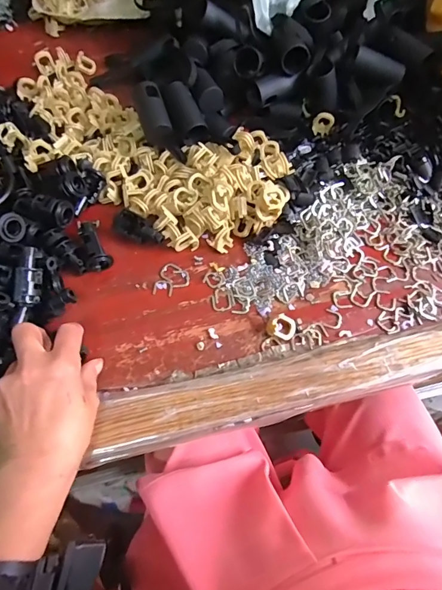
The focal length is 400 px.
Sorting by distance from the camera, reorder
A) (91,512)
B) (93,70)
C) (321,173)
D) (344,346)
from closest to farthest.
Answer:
(344,346)
(321,173)
(93,70)
(91,512)

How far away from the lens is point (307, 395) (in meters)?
0.35

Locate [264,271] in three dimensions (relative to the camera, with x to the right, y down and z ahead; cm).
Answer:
(4.5, -2.4, 41.2)

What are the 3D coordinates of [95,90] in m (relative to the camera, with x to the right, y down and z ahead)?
(-0.152, -0.247, 0.487)

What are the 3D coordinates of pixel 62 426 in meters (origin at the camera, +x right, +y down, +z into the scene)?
(-0.111, 0.092, 0.281)

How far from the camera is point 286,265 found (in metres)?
0.42

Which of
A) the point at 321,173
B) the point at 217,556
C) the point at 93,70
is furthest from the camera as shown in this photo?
the point at 93,70

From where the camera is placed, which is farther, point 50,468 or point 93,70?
point 93,70

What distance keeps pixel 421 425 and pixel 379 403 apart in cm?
4.8

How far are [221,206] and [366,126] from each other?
20.4 centimetres

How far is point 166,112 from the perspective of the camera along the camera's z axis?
1.418 feet

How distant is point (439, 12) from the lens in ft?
1.57

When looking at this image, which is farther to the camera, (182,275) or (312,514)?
(182,275)

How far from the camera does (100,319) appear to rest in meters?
0.39

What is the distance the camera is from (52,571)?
0.26 m

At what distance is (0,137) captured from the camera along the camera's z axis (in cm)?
45.2

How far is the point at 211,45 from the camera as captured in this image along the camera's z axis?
1.535ft

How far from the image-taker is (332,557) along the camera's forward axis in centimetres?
28.1

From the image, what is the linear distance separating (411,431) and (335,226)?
238mm

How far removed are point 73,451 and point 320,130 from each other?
16.96 inches

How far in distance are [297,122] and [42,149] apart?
29.8 cm

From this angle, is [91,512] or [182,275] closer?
[182,275]

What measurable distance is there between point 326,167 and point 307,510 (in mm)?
344
